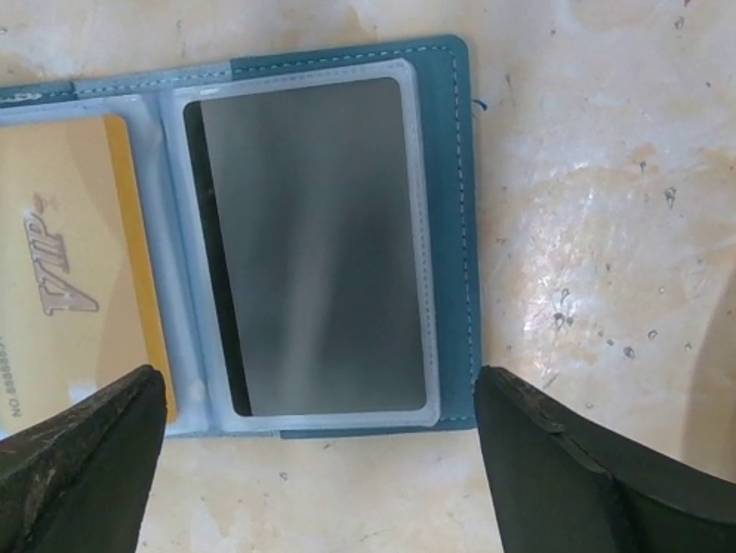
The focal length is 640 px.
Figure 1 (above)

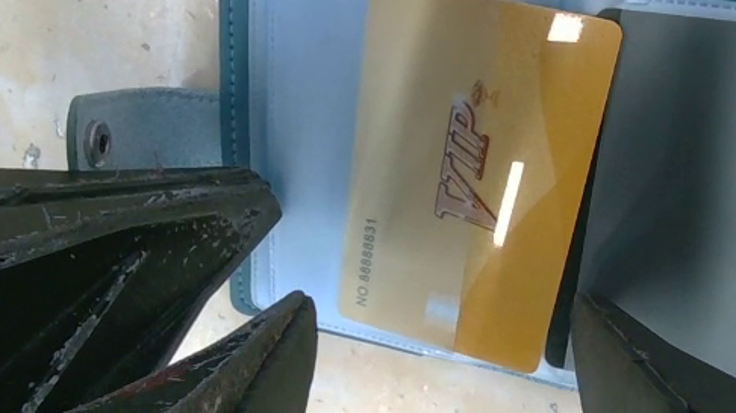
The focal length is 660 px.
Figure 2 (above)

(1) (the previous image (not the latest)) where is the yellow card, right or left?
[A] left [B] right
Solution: [A] left
